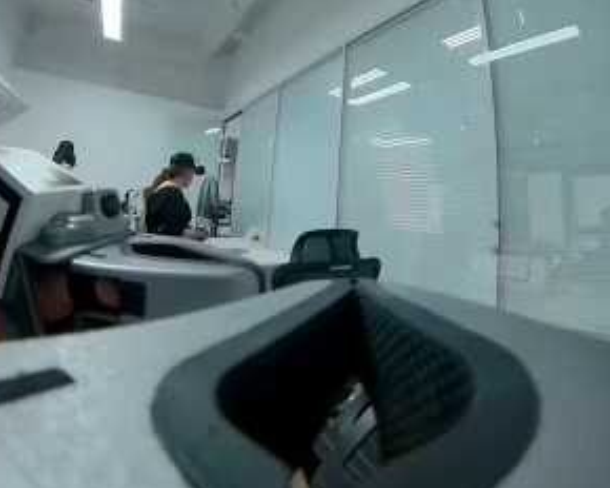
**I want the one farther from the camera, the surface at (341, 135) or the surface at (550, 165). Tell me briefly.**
That would be the surface at (341, 135).

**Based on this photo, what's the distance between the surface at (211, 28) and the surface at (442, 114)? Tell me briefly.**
My estimate is 3.53 m.

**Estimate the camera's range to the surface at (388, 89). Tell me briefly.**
I'd estimate 1.55 m.

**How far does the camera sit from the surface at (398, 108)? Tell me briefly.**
1.49 m, roughly.

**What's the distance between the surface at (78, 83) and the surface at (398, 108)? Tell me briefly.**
Roughly 4.08 m in a straight line.

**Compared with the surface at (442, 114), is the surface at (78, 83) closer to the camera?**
Nope

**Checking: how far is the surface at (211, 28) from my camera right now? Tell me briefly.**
Its depth is about 3.39 m.

